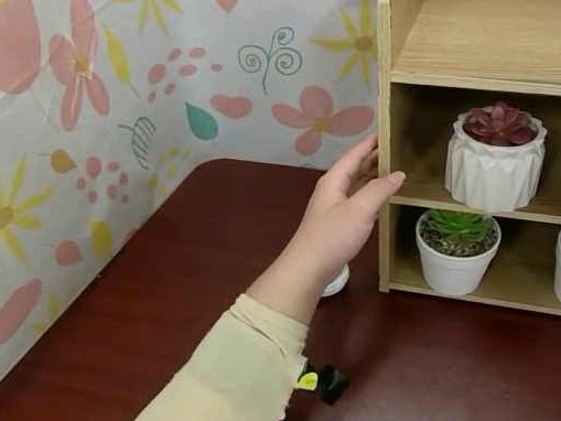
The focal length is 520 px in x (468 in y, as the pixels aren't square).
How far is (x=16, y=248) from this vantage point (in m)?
0.532

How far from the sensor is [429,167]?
0.544 meters

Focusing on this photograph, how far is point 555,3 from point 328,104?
341 mm

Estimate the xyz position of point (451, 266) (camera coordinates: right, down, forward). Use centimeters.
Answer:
(18.1, 6.7, 54.6)

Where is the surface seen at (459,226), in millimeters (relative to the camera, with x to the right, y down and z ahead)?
(191, 19, 541)

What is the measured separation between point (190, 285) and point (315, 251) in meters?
0.294

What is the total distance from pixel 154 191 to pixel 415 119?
1.370 feet

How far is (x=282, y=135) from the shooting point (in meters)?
0.824

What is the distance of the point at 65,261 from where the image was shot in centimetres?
62.8

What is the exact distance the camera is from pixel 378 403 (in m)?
0.532

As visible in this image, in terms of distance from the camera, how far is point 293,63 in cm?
71.4

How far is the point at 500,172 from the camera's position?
1.432ft

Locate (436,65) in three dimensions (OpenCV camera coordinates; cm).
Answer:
(12.8, -13.4, 41.0)

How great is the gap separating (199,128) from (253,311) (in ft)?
1.617

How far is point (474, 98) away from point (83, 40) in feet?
1.459

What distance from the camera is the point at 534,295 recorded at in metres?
0.580

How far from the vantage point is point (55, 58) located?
20.39 inches
